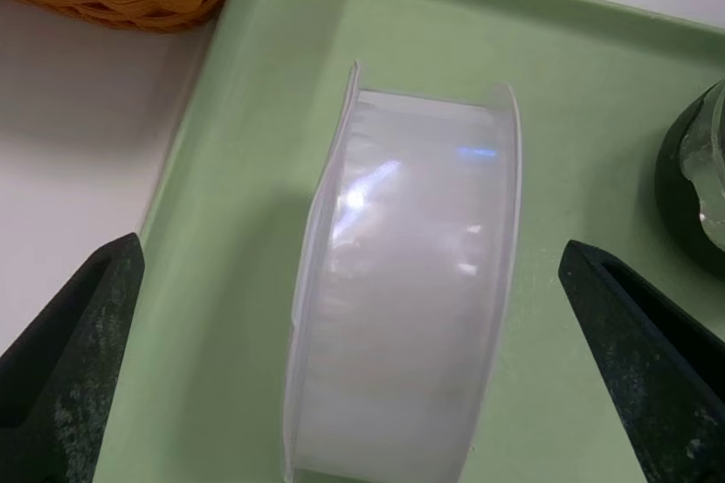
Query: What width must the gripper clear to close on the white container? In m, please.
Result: 0.037 m.
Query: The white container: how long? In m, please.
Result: 0.082 m.
